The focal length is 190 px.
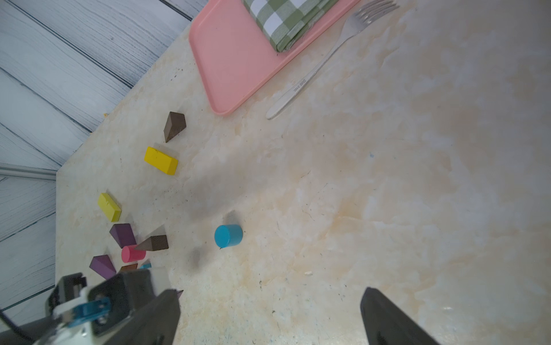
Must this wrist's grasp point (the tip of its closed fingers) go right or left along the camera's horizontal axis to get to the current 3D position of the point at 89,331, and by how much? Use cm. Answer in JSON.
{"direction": "left", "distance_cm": 14.0}

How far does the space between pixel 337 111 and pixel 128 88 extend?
55.9 centimetres

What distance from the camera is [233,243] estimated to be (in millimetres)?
274

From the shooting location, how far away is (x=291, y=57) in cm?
26.9

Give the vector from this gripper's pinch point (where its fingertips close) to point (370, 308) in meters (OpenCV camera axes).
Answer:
(0.043, 0.000, -0.010)

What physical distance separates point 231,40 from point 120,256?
48.3 cm

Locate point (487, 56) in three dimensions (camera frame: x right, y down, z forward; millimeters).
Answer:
(202, -111, 180)

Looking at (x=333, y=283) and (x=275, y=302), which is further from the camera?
(x=275, y=302)

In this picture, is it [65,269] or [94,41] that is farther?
[65,269]

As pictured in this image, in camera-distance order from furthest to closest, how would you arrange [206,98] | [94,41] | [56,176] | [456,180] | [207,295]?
[56,176], [94,41], [206,98], [207,295], [456,180]

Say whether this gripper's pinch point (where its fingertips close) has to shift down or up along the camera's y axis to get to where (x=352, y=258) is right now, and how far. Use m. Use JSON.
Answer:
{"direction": "down", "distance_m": 0.027}

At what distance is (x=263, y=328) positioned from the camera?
0.26 meters

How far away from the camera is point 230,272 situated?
0.29 metres

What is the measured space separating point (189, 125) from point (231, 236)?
0.744ft

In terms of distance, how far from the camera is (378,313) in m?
0.08

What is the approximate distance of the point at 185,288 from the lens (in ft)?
1.08

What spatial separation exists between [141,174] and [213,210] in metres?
0.23

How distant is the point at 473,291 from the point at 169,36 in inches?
24.75

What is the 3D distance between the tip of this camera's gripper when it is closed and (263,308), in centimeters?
19.5

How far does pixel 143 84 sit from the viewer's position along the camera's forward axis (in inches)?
18.44

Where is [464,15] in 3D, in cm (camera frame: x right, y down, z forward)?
(19.1, -15.5, 19.2)

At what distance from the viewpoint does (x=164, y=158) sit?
1.223 ft

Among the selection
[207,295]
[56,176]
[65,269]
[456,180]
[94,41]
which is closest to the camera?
[456,180]

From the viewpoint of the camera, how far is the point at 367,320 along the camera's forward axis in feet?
0.29

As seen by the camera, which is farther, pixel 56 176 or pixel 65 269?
pixel 56 176

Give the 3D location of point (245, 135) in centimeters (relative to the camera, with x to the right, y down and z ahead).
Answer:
(-4.2, -7.0, 30.4)

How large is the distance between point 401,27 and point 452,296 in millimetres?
262
